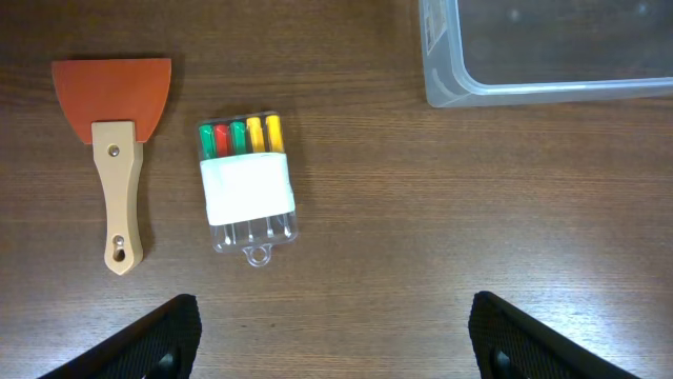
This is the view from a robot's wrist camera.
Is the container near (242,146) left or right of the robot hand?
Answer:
My answer: left.
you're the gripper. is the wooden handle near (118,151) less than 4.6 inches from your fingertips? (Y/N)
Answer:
N
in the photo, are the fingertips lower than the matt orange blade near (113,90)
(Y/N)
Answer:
Y.
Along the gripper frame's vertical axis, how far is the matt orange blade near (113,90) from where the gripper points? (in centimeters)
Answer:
Go 2.3 centimeters up.
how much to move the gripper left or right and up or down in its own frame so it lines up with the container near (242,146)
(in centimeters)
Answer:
Aligning the claw with the container near (242,146) in the tool frame takes 8.0 centimeters to the left and 2.2 centimeters down.
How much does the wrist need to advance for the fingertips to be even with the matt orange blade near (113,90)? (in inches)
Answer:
8.7 inches or so.
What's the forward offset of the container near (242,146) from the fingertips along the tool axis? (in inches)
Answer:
8.0 inches along the approach axis.
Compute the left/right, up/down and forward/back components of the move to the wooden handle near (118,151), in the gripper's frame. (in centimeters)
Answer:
Move 18.4 centimeters to the left, 2.4 centimeters down and 19.9 centimeters forward.
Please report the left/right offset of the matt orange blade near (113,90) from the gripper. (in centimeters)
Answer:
18.8 centimeters to the left, more or less.
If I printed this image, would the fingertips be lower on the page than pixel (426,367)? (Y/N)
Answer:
N.
